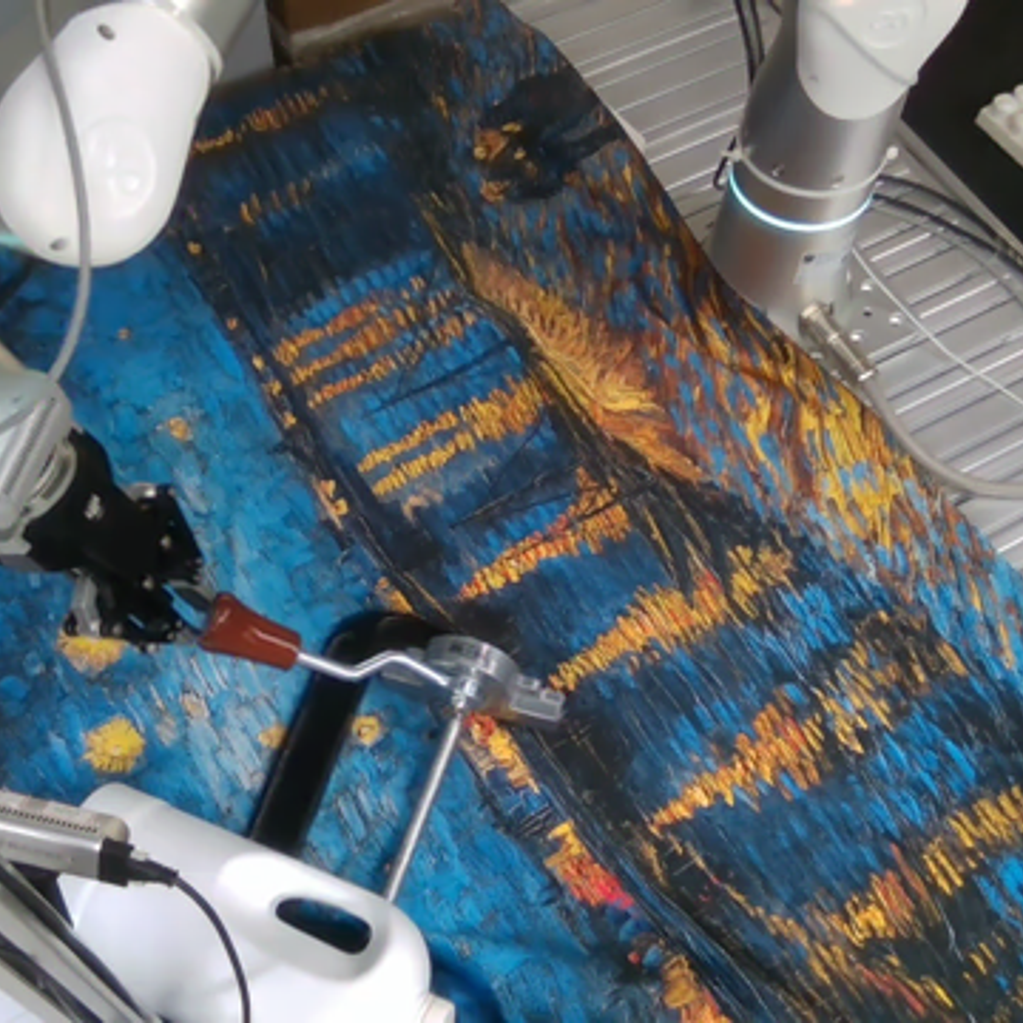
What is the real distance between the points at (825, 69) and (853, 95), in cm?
3.7
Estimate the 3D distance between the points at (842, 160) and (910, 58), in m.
0.103
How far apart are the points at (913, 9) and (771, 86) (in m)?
0.134
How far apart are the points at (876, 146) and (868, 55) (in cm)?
11.0
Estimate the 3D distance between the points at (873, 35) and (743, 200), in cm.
21.3
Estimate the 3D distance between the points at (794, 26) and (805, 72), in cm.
3.5
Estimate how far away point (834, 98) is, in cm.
98.3
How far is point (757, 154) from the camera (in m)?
1.073
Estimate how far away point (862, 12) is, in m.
0.909
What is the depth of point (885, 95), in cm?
98.6
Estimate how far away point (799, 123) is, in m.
1.017
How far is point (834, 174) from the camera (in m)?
1.051
